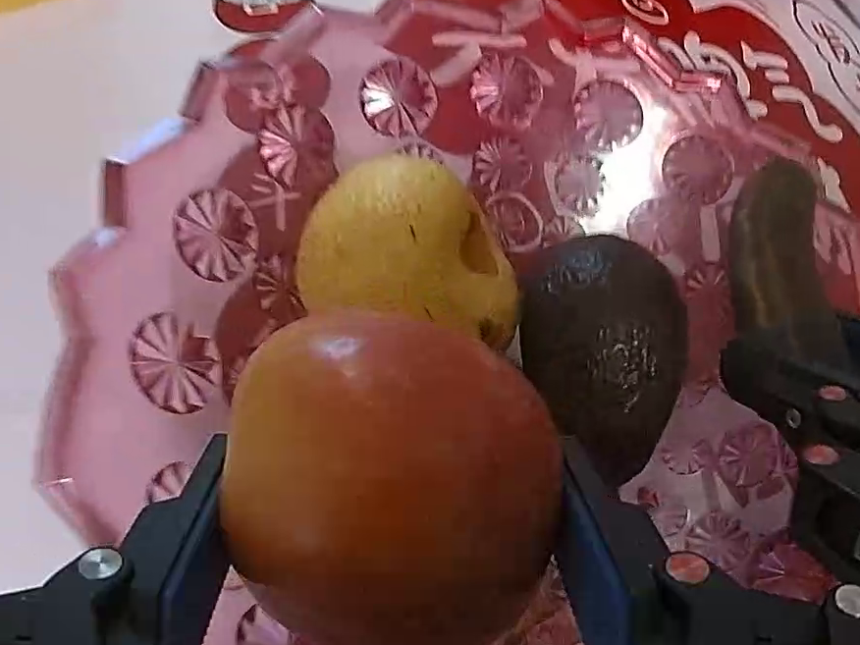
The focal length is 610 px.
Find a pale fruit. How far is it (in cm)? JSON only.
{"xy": [397, 239], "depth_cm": 15.6}
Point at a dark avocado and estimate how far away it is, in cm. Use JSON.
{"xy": [604, 323], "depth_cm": 16.9}
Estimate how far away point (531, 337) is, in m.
0.18
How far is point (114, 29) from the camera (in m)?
0.28
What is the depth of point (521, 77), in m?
0.22
